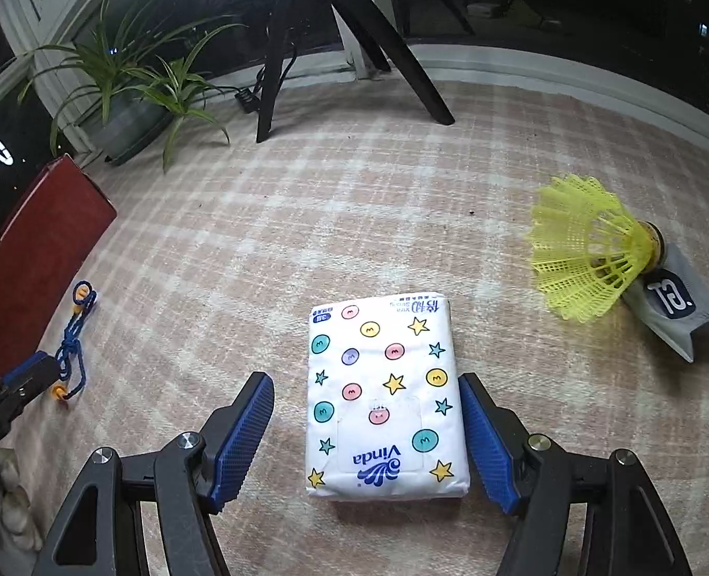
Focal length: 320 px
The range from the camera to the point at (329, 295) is 6.3 in.
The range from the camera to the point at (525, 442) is 2.7 in.
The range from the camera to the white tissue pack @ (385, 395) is 3.9 in.
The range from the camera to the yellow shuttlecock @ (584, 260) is 4.9 in.
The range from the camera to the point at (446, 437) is 3.4 in.
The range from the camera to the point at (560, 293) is 5.0 in.
